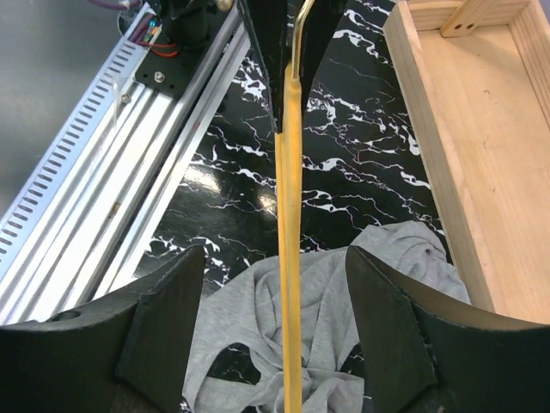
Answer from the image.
From the hand's current position, the grey cloth at (241, 313) is to the left.
In the gripper's forward direction, the gap from the tips to the grey cloth at (241, 313) measures 3.1 inches.
